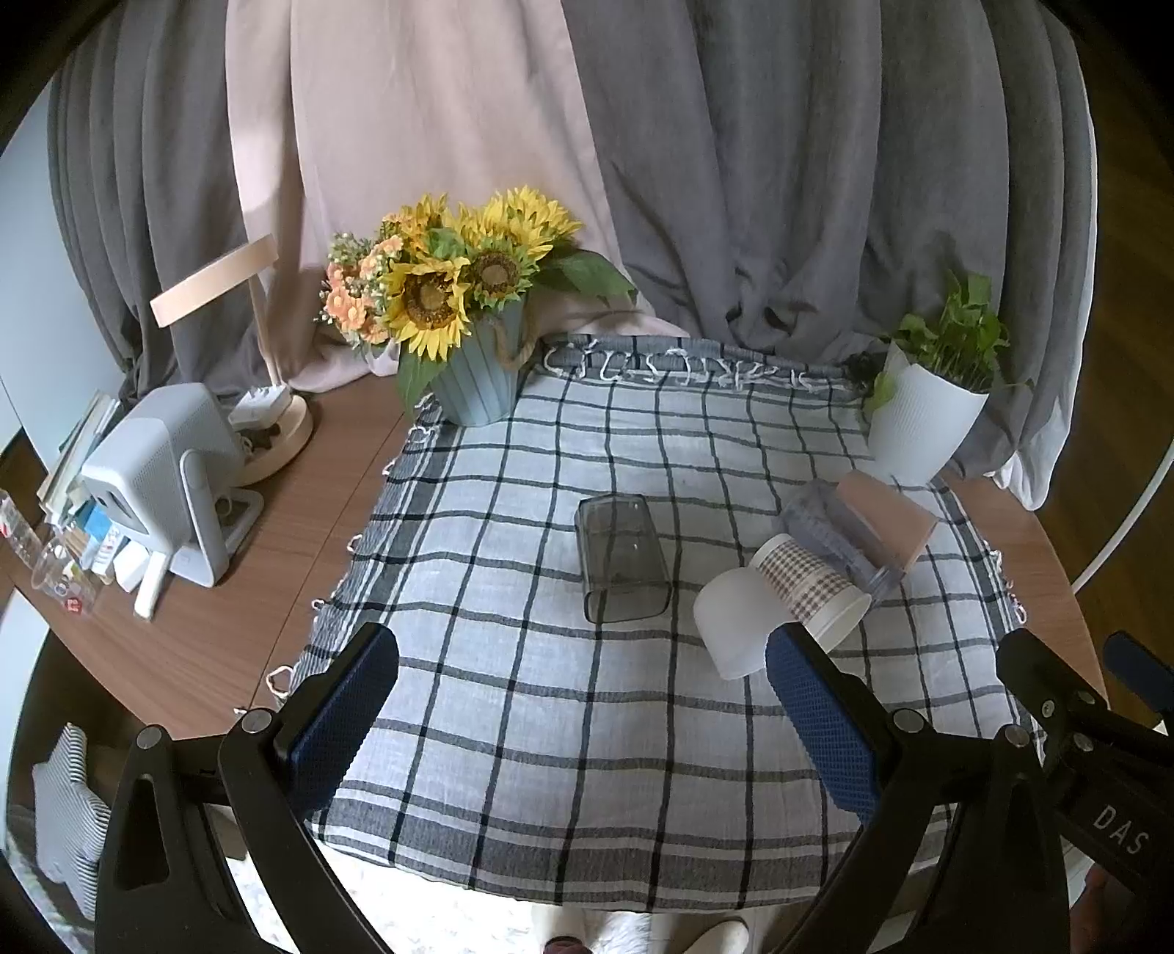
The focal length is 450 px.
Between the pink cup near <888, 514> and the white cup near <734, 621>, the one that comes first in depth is the white cup.
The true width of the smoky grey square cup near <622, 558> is 0.07 meters.
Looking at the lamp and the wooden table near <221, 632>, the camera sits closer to the wooden table.
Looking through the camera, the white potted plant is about 0.39 meters away.
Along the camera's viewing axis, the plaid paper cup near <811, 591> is 0.29 meters out.
